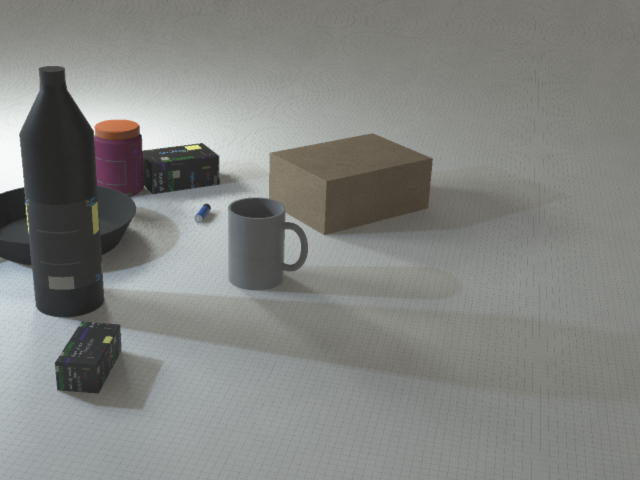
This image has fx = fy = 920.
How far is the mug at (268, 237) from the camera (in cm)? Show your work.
Physical size ~ 12.7 cm
Endpoints: (268, 198), (268, 288)
Size in pixels = 288 - 198 = 90 px
Distance = focal length * physical size / size in pixels = 920 * 12.7 / 90 = 129.8 cm
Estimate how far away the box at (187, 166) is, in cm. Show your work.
Physical size ~ 13.0 cm
Endpoints: (144, 172), (219, 163)
Size in pixels = sqrt((219 - 144)**2 + (172 - 163)**2) = 76 px
Distance = focal length * physical size / size in pixels = 920 * 13.0 / 76 = 157.4 cm
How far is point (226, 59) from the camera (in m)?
2.510
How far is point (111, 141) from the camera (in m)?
1.509
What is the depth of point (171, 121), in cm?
196.4
